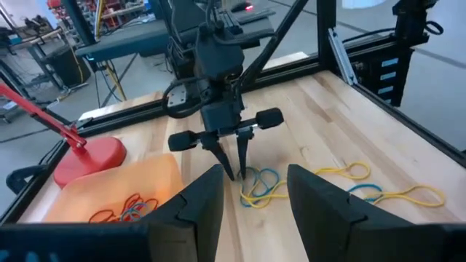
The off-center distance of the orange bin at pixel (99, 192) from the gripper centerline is 9.7 inches to the left.
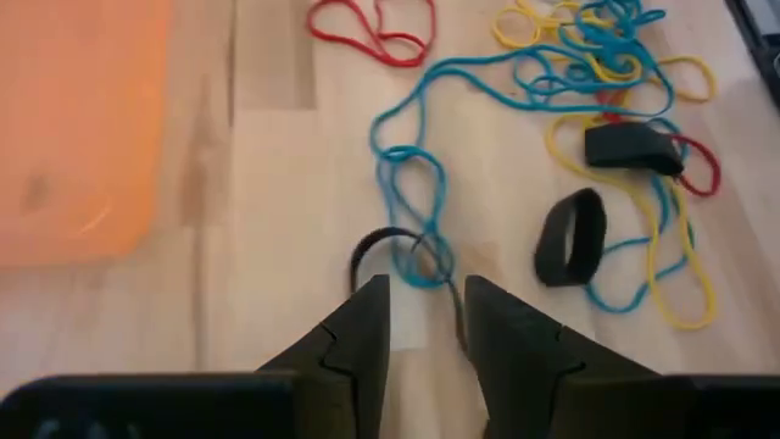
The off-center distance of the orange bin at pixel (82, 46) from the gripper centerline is 6.7 inches to the left.
